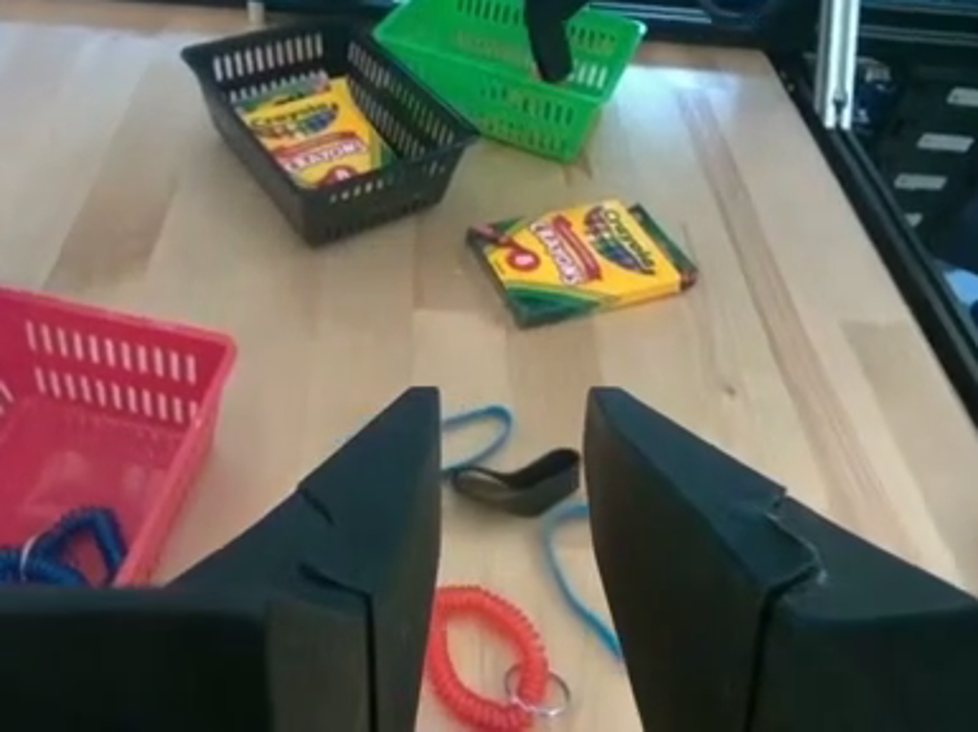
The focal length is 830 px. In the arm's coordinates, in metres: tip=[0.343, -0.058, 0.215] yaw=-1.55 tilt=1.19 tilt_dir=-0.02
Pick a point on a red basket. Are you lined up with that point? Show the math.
Red basket: pixel (24, 440)
Spot straight below the gripper: below the picture
Offset right in the picture ≈ -0.166 m
Offset up in the picture ≈ 0.145 m
Picture right, in the arm's axes = (cos(yaw), sin(yaw)) = (cos(-1.55), sin(-1.55)) = (0.021, -1.000)
Picture up, in the arm's axes = (-sin(yaw), cos(yaw)) = (1.000, 0.021)
Move = offset right × picture right + offset up × picture up = -0.166 × (0.021, -1.000) + 0.145 × (1.000, 0.021) = (0.142, 0.169) m
Target = tip + move = (0.343, -0.058) + (0.142, 0.169) = (0.485, 0.111) m
Length of the move = √(0.142² + 0.169²) = 0.221 m
Lined up (within 0.02 m)? 0.221 ≥ 0.02, so no
